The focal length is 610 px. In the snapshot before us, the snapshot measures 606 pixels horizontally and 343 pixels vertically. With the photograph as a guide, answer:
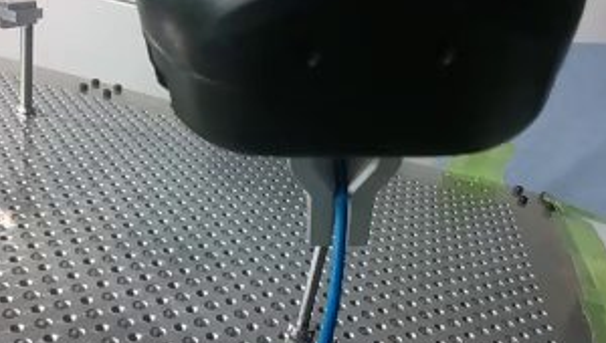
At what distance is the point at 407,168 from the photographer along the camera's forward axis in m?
0.724

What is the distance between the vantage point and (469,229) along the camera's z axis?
23.52 inches

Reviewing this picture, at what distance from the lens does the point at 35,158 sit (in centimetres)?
54.1

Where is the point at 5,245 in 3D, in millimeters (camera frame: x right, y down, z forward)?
(-200, 49, 407)

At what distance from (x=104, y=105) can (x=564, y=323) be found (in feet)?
1.718

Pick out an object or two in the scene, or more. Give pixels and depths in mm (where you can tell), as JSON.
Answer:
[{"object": "slim post", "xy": [310, 299], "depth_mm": 374}, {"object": "perforated table", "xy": [59, 283], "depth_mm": 381}, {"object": "thin blue cable", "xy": [326, 333]}]

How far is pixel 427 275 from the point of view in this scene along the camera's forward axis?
494 millimetres

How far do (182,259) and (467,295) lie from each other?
220 millimetres

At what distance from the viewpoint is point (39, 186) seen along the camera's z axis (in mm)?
494

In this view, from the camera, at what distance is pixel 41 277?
38.4cm

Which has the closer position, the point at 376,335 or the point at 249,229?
the point at 376,335

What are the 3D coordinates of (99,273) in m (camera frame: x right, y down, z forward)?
(-0.135, 0.068, 0.402)

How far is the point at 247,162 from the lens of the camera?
25.04 inches

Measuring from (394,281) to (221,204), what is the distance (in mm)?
164

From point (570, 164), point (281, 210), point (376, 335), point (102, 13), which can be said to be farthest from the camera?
point (102, 13)

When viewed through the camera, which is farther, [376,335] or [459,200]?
[459,200]

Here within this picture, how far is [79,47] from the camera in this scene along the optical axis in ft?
3.984

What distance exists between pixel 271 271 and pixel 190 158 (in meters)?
0.209
